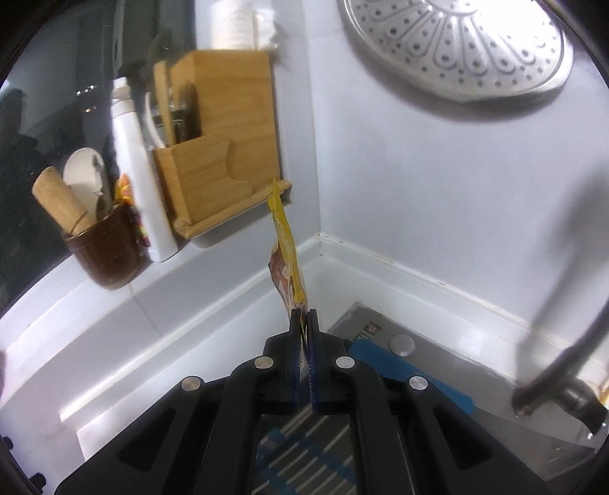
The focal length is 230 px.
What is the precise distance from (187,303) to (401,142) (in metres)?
0.36

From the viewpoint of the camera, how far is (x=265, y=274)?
376mm

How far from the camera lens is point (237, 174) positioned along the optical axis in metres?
0.28

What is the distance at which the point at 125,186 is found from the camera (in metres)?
0.21

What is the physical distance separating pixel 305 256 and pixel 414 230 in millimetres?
201

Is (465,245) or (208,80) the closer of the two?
(208,80)

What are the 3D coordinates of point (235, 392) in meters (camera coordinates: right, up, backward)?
(-0.021, -0.042, -0.063)

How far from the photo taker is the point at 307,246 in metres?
0.43

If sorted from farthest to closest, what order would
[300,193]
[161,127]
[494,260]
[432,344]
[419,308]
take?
[300,193]
[419,308]
[432,344]
[494,260]
[161,127]

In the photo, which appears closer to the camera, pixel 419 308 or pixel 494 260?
pixel 494 260

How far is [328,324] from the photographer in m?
0.33

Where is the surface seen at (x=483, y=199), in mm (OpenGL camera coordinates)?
(221, 71, -218)

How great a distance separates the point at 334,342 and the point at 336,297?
279 millimetres

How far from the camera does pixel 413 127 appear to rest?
0.781 feet

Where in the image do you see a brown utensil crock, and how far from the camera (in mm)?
(105, 248), 197 mm

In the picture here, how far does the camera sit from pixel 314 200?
16.18 inches

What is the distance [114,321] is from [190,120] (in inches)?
9.87

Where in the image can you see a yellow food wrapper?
(284, 251)

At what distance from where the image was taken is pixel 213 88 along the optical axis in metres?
0.20
